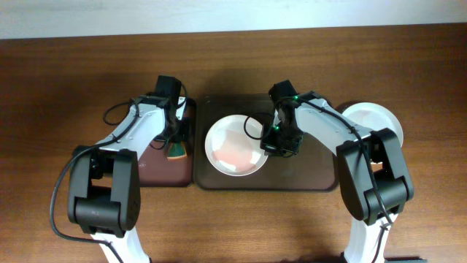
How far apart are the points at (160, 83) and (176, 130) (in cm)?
12.4
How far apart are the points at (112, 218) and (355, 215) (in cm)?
37.7
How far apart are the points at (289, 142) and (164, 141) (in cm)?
31.6
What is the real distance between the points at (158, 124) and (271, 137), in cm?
31.5
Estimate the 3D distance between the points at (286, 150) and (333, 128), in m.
0.278
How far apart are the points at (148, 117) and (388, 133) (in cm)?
40.9
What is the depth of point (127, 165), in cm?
48.3
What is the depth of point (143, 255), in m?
0.664
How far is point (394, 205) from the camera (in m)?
0.518
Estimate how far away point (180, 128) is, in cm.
84.9
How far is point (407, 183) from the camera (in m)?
0.511
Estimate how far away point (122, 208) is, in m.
0.486
